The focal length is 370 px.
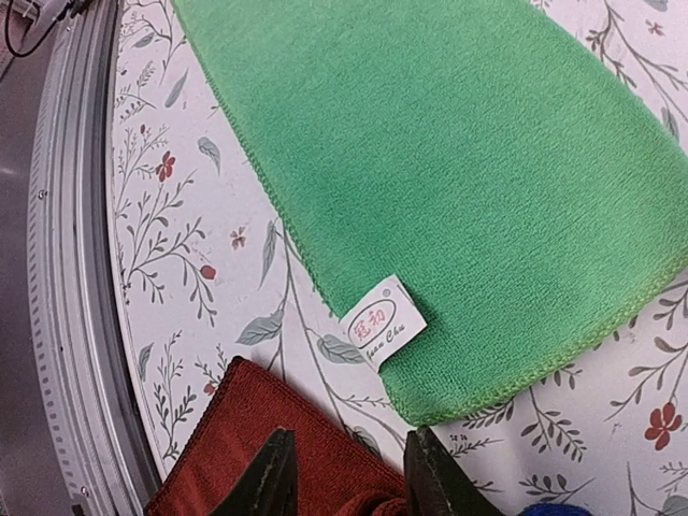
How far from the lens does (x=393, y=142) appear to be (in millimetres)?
150

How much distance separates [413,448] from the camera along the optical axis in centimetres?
8.9

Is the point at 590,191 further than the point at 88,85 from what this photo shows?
No

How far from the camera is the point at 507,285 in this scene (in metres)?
0.13

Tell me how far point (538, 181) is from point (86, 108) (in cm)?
36.6

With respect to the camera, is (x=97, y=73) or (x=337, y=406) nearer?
(x=337, y=406)

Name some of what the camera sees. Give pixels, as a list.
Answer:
- reddish-brown towel (258, 441)

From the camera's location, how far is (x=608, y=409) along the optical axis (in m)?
0.11

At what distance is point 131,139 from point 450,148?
219 mm

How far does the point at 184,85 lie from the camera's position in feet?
0.69

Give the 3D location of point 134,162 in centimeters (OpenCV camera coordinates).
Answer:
(-14.6, -6.4, 21.9)

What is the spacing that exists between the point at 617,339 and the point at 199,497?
0.22 metres

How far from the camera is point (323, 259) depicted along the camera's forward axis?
15.6 centimetres

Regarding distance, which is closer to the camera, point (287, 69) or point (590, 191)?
point (590, 191)

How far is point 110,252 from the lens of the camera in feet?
0.74

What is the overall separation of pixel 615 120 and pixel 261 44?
187 millimetres

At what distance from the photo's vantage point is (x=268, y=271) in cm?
16.7

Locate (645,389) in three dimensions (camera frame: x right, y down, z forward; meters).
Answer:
(0.116, 0.052, 0.103)
